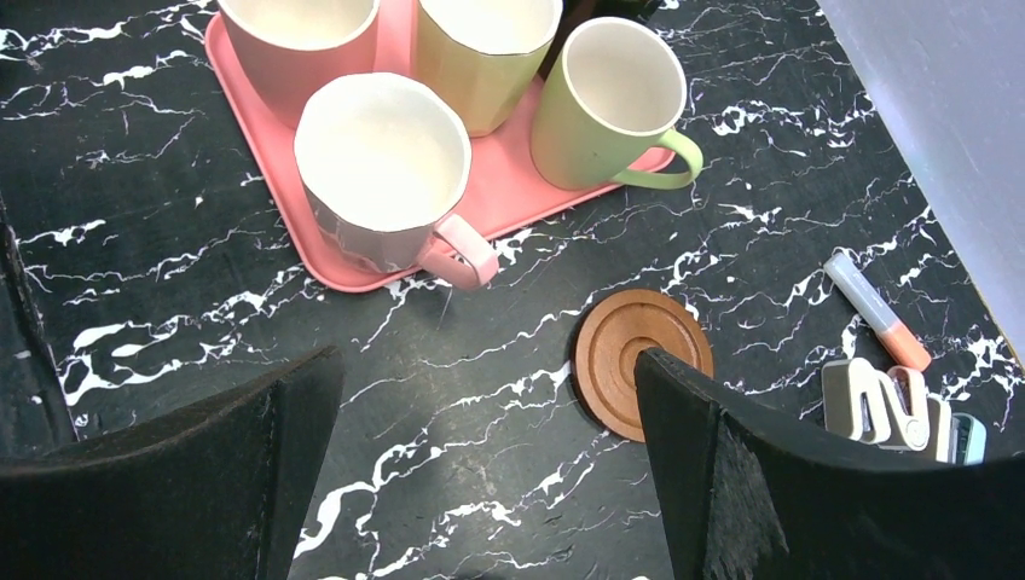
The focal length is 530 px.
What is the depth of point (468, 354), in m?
0.35
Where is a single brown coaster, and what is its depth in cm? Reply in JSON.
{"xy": [617, 357], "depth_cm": 37.3}
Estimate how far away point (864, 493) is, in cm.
5.4
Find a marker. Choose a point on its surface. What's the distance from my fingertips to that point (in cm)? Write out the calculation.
Where the fingertips would meet: at (485, 357), depth ≈ 14.9 cm
Marker: at (876, 312), depth ≈ 43.8 cm
Ahead = object depth - fingertip depth = 43.8 - 14.9 = 28.9 cm
Right of the fingertips ≈ 31.4 cm
Down from the fingertips ≈ -0.3 cm
Straight-line distance = √(ahead² + right² + down²) = √(28.9² + 31.4² + (-0.3)²) = 42.7 cm
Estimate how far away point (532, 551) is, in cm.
33.4
